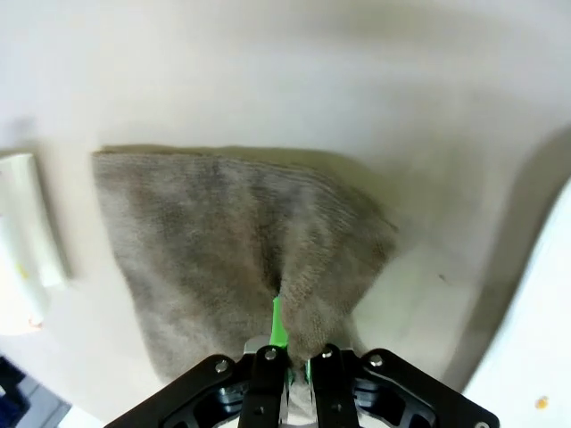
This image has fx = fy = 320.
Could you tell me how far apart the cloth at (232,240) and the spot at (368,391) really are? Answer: Roughly 8.5 cm in a straight line.
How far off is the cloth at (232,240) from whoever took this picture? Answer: I'd estimate 14.3 cm.
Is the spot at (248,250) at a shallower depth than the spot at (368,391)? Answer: No
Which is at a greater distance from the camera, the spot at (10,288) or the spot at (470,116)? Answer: the spot at (10,288)
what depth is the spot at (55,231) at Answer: Roughly 20.2 cm from the viewpoint.
